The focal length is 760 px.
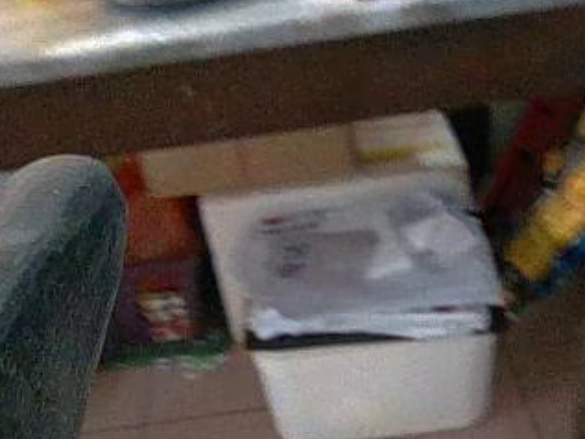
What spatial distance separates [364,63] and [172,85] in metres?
0.129

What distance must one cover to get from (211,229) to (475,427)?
18.20 inches

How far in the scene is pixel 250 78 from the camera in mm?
496

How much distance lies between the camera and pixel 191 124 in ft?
1.703

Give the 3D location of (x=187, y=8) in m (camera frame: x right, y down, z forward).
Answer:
(-0.070, -0.139, 0.484)

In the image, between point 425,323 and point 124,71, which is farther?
point 425,323

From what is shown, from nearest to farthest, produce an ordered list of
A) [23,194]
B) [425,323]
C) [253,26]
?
[23,194]
[253,26]
[425,323]

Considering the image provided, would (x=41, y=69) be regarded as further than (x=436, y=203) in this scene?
No

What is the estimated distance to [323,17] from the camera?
0.449m

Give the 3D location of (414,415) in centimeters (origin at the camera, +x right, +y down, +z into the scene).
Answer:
(16.2, 26.0, 100.8)

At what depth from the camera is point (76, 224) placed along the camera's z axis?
8.3 cm

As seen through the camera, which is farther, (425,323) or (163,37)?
(425,323)

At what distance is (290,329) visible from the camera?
898mm

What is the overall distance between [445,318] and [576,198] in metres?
0.223

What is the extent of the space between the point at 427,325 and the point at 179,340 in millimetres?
494

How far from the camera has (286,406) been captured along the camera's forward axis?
38.97 inches

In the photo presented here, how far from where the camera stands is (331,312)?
2.924 ft

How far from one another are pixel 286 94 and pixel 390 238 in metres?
0.484

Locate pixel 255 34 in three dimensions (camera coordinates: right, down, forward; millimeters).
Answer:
(-23, -115, 454)

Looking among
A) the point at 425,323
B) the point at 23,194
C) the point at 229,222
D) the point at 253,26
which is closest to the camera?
the point at 23,194

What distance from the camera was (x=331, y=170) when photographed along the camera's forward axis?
3.519 ft

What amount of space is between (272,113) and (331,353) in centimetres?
47.3

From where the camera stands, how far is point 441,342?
2.985ft
